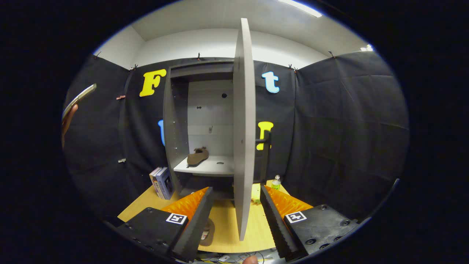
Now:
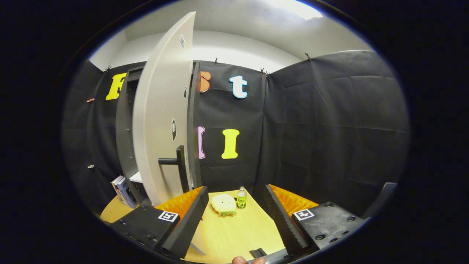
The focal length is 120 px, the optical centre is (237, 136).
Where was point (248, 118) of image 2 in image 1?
[281, 112]
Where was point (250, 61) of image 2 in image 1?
[278, 56]
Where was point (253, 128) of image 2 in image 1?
[286, 121]
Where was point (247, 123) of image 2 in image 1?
[280, 116]
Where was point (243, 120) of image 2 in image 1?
[276, 114]
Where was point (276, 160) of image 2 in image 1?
[307, 152]
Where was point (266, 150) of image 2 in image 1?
[298, 142]
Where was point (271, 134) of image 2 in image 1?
[302, 127]
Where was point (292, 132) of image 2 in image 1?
[322, 125]
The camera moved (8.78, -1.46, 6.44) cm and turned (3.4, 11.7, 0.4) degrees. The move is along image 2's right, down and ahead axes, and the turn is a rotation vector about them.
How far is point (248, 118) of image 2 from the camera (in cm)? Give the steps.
Match in image 1: (281, 112)
Lens distortion: too large to triangulate
Depth by eye ≈ 103.3 cm
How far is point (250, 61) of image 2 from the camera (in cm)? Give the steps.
Match in image 1: (278, 56)
Lens distortion: too large to triangulate
Depth by eye ≈ 101.7 cm
